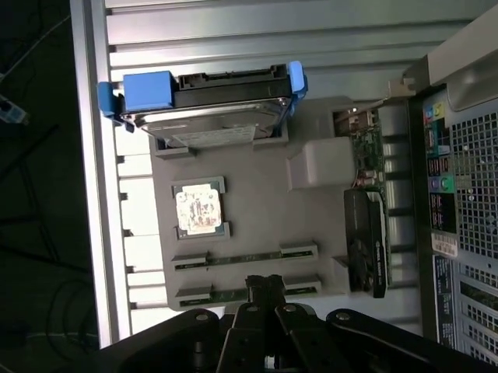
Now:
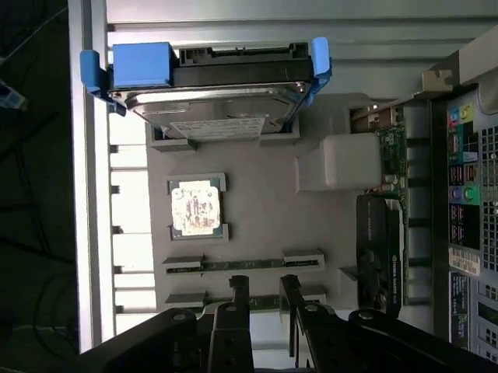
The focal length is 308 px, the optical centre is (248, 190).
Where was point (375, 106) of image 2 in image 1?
[354, 109]
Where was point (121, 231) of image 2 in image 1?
[132, 234]
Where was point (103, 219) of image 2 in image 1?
[115, 224]
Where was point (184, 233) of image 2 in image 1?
[189, 232]
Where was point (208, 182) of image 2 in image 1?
[208, 185]
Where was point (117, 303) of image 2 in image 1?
[131, 300]
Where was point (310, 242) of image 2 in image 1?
[304, 235]
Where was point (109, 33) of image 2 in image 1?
[111, 54]
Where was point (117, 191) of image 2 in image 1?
[126, 198]
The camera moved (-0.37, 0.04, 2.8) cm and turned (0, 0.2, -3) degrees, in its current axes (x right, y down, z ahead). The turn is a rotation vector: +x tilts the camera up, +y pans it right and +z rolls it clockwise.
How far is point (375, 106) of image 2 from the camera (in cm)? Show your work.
Match in image 1: (354, 109)
Lens distortion: small
With the camera's turn undone = (354, 109) rotated by (0, -0.2, 3) degrees = (357, 115)
Shift in x = 357 - 375 = -18 px
Pixels from centre = 357 - 248 = 109 px
Depth = (focal length × move right - pixels from centre × move ahead) / shift = (308 × (-0.37) - 109 × 2.8) / (-18) = (-113.96 - 305.2) / (-18) = -419.16 / (-18) = 23.3 cm
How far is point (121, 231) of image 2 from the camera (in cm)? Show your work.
Match in image 1: (132, 234)
Lens distortion: small
With the camera's turn undone = (132, 234) rotated by (0, -0.2, 3) degrees = (129, 228)
Shift in x = 129 - 121 = 8 px, too small to triangulate
Estimated depth ≈ 30.4 cm
